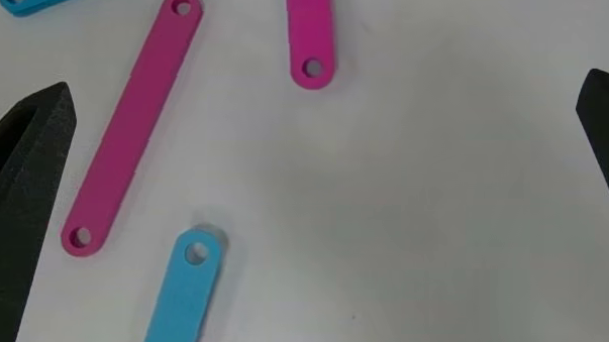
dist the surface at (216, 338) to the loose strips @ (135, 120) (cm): 10.0
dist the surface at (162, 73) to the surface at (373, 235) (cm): 11.8
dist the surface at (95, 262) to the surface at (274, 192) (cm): 8.3
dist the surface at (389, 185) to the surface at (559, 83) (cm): 9.1
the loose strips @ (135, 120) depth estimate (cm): 28.8
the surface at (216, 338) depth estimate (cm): 28.1
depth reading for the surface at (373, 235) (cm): 28.9
